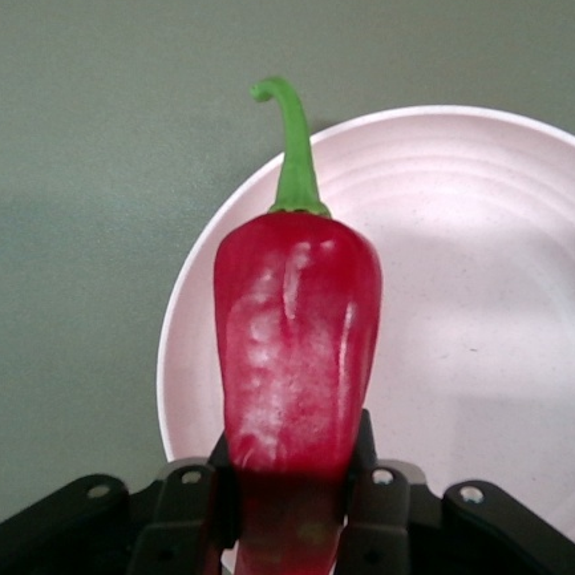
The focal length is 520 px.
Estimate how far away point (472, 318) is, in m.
0.195
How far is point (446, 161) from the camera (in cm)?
18.8
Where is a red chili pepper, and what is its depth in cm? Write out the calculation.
Pixel: (296, 278)
Opposite edges: (217, 328), (376, 328)
Apparent span = 376 - 217 = 159 px
Actual span: about 3.4 cm
Distance = focal length * actual span / apparent span = 520 * 3.4 / 159 = 11.1 cm
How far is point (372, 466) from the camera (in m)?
0.122
